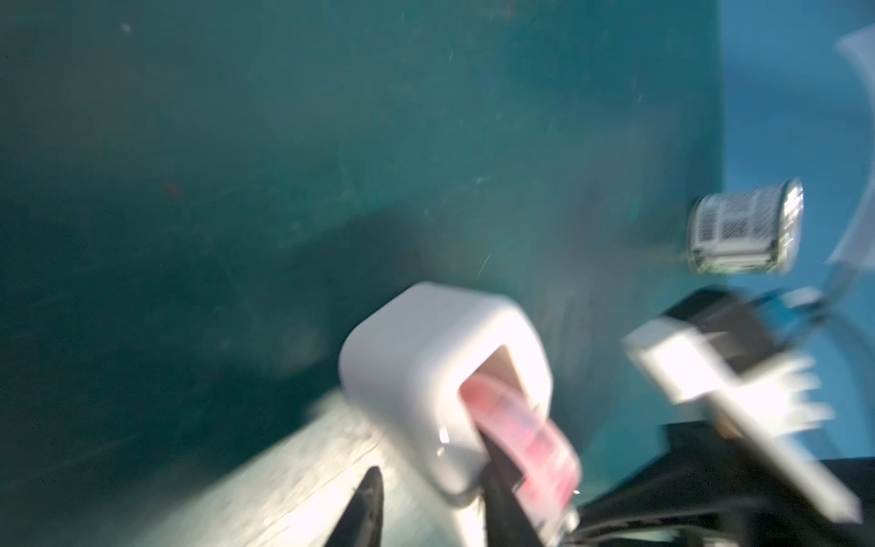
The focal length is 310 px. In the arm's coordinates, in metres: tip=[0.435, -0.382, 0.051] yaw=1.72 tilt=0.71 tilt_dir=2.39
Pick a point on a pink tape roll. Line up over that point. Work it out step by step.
Pink tape roll: at (529, 441)
Where the gripper would land: (434, 453)
Error right in the picture ~ 0.026 m
Error up in the picture ~ 0.002 m
Picture right, in the arm's axes = (cos(yaw), sin(yaw)) = (cos(1.72), sin(1.72)) = (-0.149, 0.989)
Picture up, in the arm's axes = (-sin(yaw), cos(yaw)) = (-0.989, -0.149)
Move = error right * picture right + error up * picture up = 0.026 * (-0.149, 0.989) + 0.002 * (-0.989, -0.149) = (-0.006, 0.025) m
Goal = tip + move = (0.435, -0.382) + (-0.006, 0.025) = (0.429, -0.357) m
Distance to move = sqrt((-0.006)**2 + 0.025**2) = 0.026 m
Lined up to begin with (within 0.02 m)? 0.026 >= 0.02, so no
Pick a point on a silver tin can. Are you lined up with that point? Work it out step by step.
Silver tin can: at (743, 226)
Where the gripper would land: (434, 453)
Error right in the picture ~ 0.330 m
Error up in the picture ~ 0.084 m
Picture right, in the arm's axes = (cos(yaw), sin(yaw)) = (cos(1.72), sin(1.72)) = (-0.149, 0.989)
Picture up, in the arm's axes = (-sin(yaw), cos(yaw)) = (-0.989, -0.149)
Move = error right * picture right + error up * picture up = 0.330 * (-0.149, 0.989) + 0.084 * (-0.989, -0.149) = (-0.132, 0.314) m
Goal = tip + move = (0.435, -0.382) + (-0.132, 0.314) = (0.303, -0.068) m
Distance to move = sqrt((-0.132)**2 + 0.314**2) = 0.341 m
Lined up (within 0.02 m)? 0.341 >= 0.02, so no
